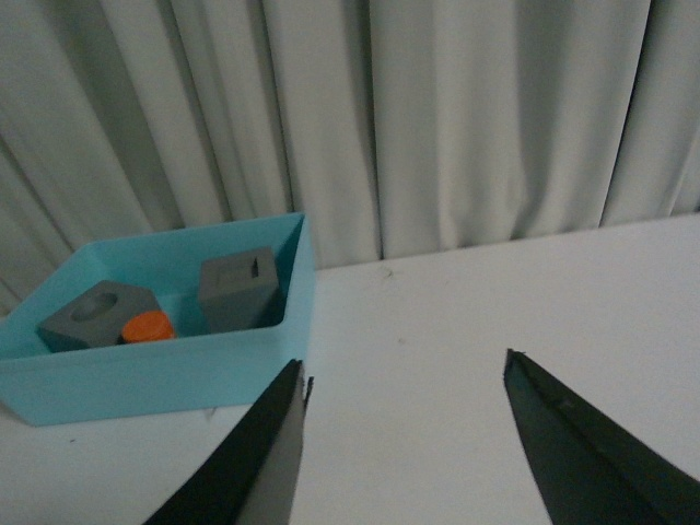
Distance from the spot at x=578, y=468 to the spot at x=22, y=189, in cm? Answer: That's roughly 66.8 centimetres.
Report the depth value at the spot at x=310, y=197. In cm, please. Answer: 56.1 centimetres from the camera.
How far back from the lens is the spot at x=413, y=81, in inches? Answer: Roughly 19.0 inches.
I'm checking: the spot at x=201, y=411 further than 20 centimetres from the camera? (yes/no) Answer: yes
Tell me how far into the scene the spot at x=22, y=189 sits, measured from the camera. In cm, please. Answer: 54.5 centimetres, roughly.
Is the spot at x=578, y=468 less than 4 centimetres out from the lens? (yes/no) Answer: no
